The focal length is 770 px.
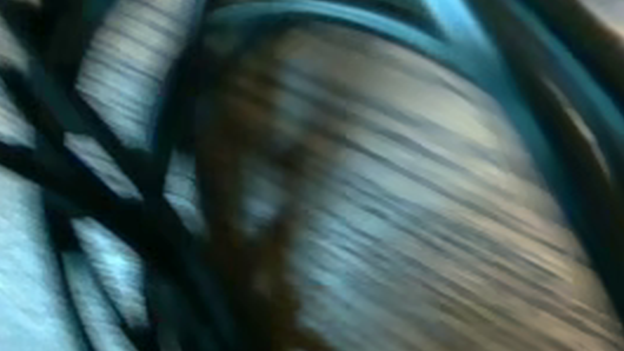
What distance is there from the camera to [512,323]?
3.70 inches

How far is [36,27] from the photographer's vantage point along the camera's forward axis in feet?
0.420

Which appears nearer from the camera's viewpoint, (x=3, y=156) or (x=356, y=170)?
(x=356, y=170)

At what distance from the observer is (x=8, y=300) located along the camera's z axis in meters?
0.153

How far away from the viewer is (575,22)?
0.079 m

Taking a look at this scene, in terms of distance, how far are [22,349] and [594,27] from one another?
0.126 m

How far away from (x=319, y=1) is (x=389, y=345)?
1.79 inches

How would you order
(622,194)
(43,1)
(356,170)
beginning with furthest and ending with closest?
1. (43,1)
2. (356,170)
3. (622,194)

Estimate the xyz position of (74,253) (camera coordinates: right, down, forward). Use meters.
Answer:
(-0.044, 0.014, 0.135)

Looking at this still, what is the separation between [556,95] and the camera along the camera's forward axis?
0.259ft

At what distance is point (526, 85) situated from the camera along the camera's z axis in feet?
0.258

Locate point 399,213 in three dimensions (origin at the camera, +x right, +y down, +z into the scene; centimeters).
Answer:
(1.0, 0.5, 9.8)

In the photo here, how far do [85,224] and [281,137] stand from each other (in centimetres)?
4.6

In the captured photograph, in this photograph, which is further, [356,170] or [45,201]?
[45,201]

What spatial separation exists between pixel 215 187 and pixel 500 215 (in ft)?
0.138

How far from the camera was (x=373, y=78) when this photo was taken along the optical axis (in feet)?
0.315

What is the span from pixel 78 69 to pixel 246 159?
3.6 cm

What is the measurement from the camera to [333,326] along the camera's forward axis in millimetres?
108

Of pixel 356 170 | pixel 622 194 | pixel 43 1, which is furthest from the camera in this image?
pixel 43 1

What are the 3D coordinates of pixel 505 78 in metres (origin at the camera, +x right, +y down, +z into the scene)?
(0.018, -0.009, 0.079)

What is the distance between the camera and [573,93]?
79 mm
